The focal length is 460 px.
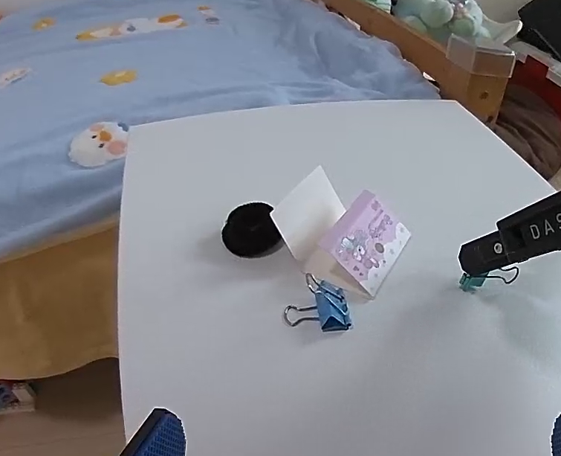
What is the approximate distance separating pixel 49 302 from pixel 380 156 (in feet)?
1.360

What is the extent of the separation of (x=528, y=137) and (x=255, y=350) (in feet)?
4.499

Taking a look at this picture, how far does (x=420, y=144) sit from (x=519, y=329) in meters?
0.207

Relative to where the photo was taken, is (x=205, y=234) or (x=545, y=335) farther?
(x=205, y=234)

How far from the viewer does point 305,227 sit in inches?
10.62

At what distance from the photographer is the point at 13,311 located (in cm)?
49.6

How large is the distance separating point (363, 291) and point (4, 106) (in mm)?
745

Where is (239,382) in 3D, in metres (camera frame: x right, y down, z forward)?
(-0.021, 0.071, 0.206)

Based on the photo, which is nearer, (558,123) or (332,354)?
(332,354)

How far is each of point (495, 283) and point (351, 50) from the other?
20.44 inches

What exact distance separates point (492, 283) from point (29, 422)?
2.546 ft

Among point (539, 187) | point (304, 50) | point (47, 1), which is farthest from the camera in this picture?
point (47, 1)

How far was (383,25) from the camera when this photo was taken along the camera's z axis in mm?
712

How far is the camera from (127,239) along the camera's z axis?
288mm

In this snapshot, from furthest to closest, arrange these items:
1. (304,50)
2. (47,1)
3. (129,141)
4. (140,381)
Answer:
(47,1), (304,50), (129,141), (140,381)

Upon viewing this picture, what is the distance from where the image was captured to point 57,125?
0.557 metres

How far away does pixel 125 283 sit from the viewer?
0.258m

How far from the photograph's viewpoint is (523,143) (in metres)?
1.266

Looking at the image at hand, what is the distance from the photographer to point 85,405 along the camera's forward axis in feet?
2.312

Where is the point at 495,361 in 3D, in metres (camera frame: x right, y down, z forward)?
(0.111, 0.068, 0.211)

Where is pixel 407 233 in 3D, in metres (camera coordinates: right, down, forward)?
(0.081, 0.003, 0.284)

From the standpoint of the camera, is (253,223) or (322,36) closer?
(253,223)

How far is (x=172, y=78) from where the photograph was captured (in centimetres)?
71.8
